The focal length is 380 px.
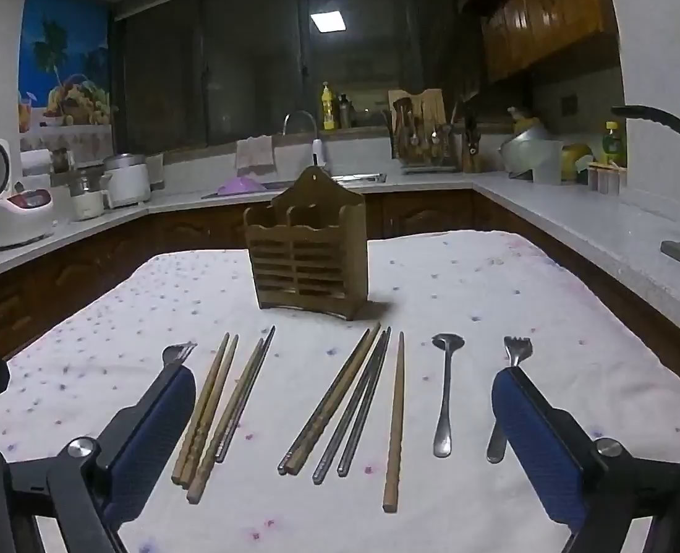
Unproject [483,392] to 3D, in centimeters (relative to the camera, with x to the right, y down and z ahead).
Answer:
(12.2, 10.0, 30.0)

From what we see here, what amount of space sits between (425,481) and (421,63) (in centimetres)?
214.3

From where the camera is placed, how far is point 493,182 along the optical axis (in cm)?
130.5

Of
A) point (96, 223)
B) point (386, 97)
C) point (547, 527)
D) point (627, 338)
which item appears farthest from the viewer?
point (386, 97)

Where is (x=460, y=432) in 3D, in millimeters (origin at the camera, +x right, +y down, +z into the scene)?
(90, 118, 260)

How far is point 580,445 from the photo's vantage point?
0.215ft

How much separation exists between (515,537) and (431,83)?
214.3 centimetres

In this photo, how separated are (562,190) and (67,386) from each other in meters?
1.264

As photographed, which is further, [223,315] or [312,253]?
[223,315]

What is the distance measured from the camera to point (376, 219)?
1473mm

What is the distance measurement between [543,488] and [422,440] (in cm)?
20.0

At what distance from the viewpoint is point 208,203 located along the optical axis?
5.018 ft

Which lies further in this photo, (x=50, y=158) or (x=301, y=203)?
(x=50, y=158)

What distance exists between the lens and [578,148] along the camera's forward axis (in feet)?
3.968

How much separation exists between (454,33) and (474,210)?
1.190m

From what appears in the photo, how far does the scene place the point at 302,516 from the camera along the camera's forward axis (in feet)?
0.662

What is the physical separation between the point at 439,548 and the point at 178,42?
2.703m

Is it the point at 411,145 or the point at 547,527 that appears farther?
the point at 411,145

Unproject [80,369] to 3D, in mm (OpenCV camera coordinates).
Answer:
(-308, 114, 366)

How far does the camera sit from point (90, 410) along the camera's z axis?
0.297 meters

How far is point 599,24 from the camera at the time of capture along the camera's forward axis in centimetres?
63.8

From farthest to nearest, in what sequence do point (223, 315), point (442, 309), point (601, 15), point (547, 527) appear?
point (601, 15), point (223, 315), point (442, 309), point (547, 527)

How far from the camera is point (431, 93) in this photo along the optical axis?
1711 mm
